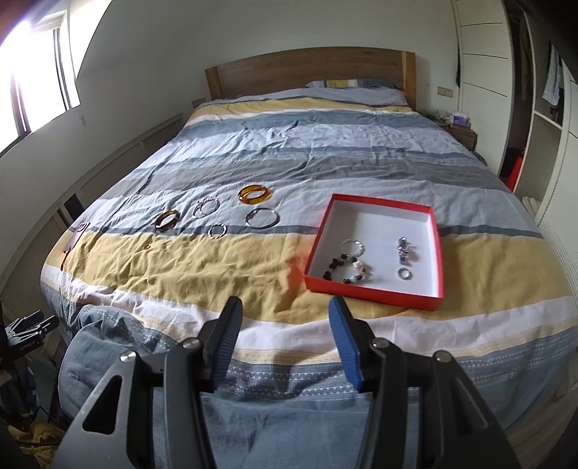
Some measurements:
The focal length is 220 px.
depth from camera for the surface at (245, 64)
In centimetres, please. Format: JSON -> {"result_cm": 145.7}
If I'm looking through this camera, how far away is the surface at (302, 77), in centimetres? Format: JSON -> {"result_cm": 147.2}
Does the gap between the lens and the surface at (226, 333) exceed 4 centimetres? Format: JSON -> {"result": true}
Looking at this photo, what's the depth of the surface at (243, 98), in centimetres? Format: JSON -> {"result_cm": 145.5}
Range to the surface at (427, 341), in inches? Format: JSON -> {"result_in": 8.8}
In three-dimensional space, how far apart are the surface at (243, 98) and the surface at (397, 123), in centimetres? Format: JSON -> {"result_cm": 118.0}
